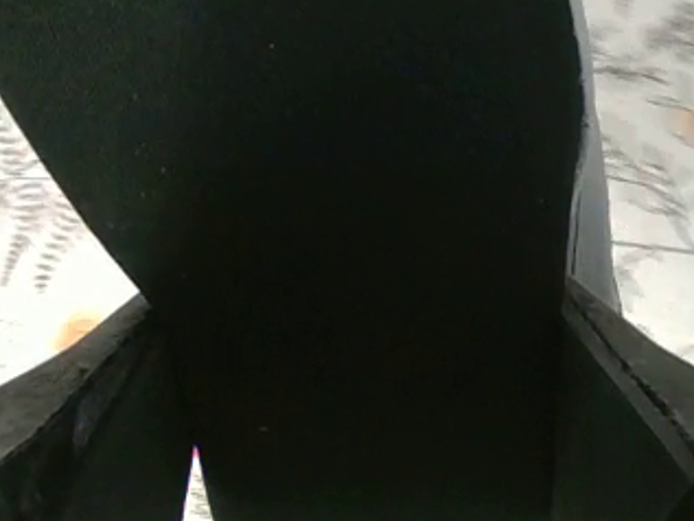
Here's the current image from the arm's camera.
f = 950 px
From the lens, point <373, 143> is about 4.2 inches away.
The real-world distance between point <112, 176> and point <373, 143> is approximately 1.2 inches.
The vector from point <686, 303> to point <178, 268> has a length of 8.3 inches.
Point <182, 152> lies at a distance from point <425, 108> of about 1.1 inches.
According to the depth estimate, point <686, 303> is 11.2 inches from the camera.
